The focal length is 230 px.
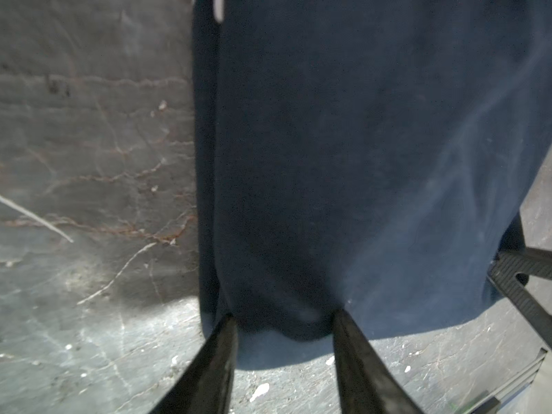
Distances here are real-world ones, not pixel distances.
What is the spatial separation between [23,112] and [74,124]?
1.1cm

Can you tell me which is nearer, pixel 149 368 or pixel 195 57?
pixel 195 57

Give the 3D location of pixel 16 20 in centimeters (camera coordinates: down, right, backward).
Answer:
(-4.6, -6.9, -6.3)

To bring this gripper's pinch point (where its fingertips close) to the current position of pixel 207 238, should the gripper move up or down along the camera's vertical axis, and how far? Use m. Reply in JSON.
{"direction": "up", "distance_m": 0.037}

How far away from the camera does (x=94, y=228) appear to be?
0.084 metres

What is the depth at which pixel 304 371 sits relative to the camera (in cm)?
15.5

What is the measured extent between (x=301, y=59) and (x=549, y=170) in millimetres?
304

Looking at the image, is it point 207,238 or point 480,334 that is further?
point 480,334

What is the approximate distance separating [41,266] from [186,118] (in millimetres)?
68

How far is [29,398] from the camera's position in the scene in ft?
0.303

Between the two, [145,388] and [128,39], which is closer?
[128,39]

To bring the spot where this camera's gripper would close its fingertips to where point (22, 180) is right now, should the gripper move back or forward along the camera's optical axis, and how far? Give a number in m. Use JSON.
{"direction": "back", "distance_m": 0.022}

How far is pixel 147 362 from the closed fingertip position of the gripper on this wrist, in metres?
0.064

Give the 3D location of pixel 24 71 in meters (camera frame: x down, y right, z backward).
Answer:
(-0.036, -0.070, -0.067)

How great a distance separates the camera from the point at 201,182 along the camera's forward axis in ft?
0.301

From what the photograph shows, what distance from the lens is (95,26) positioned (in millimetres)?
69

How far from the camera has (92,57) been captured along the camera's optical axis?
0.071 meters

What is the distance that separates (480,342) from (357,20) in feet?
1.229

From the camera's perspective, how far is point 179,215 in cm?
9.4

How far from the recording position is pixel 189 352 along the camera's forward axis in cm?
11.5

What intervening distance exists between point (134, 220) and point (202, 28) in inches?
2.67

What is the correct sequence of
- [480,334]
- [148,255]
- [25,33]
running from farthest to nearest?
[480,334]
[148,255]
[25,33]

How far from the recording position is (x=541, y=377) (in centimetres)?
48.4

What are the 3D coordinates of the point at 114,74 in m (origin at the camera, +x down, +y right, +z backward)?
(-0.039, -0.051, -0.074)

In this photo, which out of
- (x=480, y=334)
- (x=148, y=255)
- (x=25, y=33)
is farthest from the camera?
(x=480, y=334)

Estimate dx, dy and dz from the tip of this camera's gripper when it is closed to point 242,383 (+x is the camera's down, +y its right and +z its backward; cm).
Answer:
(4.5, -2.2, -3.9)

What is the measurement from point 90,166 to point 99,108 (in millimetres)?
18
